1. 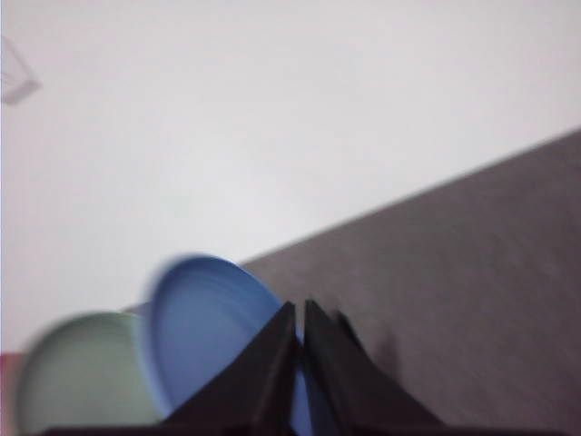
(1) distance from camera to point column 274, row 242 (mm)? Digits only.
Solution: 825
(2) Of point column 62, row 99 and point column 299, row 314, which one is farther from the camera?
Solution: point column 62, row 99
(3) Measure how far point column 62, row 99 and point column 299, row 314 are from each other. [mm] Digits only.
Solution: 613
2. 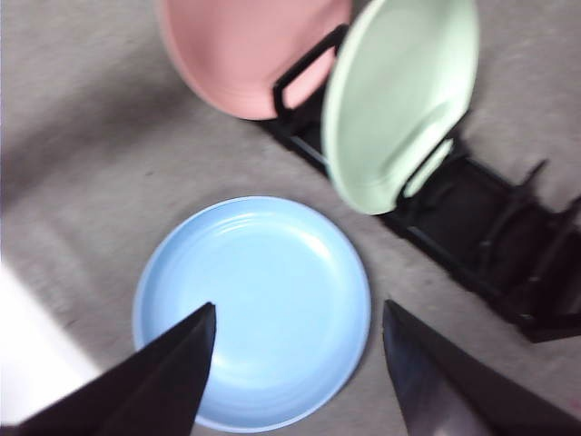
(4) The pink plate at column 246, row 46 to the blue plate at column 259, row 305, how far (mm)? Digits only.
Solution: 256
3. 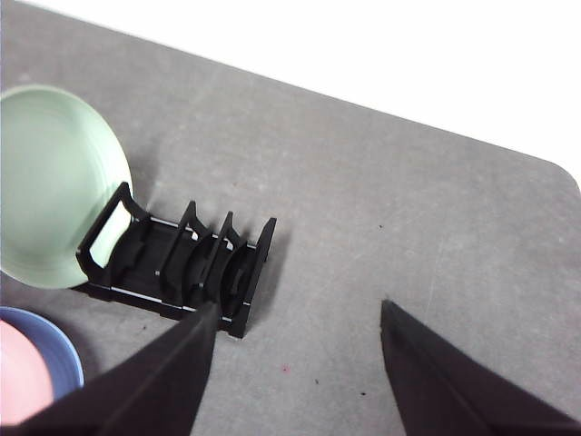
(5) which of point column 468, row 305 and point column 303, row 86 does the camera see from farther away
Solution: point column 303, row 86
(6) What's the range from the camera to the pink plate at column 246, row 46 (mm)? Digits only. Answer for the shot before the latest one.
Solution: 415
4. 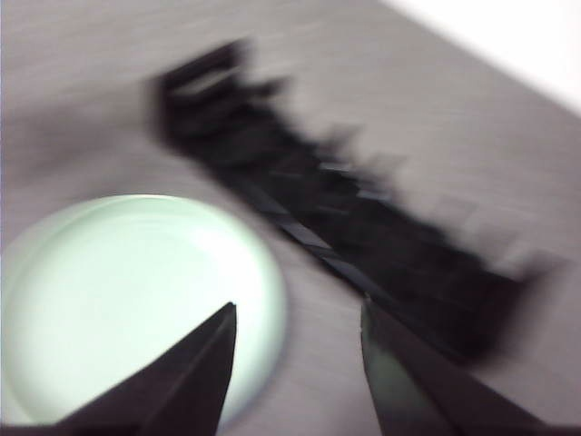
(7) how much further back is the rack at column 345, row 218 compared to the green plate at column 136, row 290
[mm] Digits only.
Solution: 66
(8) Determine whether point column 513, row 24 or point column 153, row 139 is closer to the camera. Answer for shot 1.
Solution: point column 513, row 24
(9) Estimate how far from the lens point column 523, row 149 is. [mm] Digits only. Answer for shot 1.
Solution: 688
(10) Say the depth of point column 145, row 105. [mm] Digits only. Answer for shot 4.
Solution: 481
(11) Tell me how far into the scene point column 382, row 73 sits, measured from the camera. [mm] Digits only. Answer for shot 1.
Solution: 676
